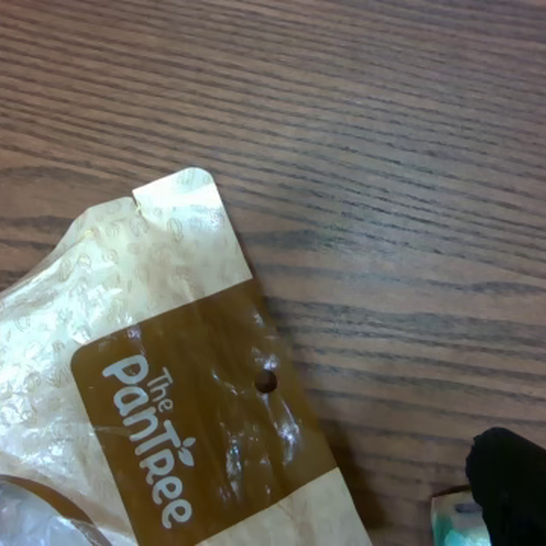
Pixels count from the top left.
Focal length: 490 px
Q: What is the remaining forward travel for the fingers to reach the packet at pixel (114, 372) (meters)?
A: Roughly 0.054 meters ahead of the tips.
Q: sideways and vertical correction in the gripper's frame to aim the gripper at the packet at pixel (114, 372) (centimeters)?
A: Move 3.9 centimeters left and 2.1 centimeters down.
